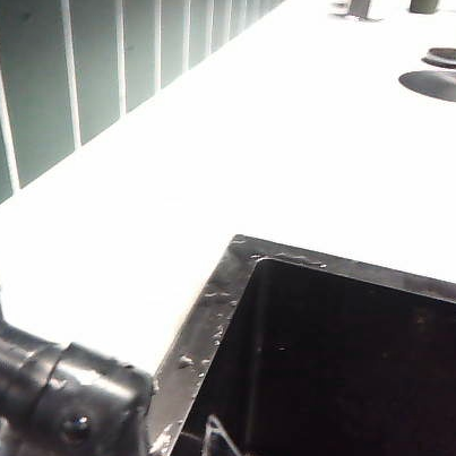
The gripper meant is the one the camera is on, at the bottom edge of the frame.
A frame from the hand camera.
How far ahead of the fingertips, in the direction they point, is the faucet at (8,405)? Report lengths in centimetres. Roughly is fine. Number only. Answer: 5
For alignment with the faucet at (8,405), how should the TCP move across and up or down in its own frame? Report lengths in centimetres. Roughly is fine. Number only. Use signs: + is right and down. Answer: [-4, 4]
